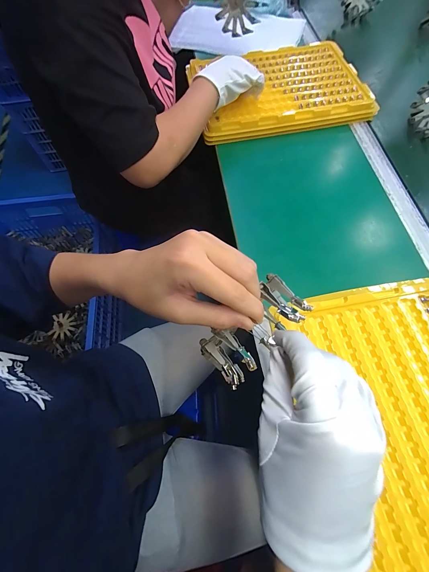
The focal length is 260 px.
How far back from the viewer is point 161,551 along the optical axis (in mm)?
400

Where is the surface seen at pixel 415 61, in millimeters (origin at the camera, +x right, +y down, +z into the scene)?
(546, -611, 720)

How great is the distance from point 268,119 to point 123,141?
0.985 ft

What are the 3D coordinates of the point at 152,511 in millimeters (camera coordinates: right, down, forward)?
(-97, 355, 415)

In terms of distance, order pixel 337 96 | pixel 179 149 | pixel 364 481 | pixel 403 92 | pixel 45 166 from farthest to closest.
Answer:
pixel 45 166, pixel 403 92, pixel 337 96, pixel 179 149, pixel 364 481

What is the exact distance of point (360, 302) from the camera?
1.226 ft

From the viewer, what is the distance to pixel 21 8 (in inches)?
13.90

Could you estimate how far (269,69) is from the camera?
61.8 centimetres

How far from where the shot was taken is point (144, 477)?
0.403 m

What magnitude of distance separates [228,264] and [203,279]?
0.023m

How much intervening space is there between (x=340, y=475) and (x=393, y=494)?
0.243m

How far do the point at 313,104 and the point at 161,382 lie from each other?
2.172ft

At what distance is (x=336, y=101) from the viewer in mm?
563

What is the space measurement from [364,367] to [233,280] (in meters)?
0.260

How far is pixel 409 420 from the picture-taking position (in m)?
0.316

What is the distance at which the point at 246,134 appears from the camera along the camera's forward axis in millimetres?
551

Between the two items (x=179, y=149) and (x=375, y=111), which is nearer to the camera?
(x=179, y=149)

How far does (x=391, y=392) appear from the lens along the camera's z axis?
332 mm

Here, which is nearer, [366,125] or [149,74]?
[149,74]

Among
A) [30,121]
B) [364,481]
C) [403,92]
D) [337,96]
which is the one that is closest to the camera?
[364,481]

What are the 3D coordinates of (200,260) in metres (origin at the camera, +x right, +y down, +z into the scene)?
(-0.010, -0.017, 0.182)

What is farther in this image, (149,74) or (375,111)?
(375,111)

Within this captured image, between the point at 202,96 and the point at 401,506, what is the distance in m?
0.618
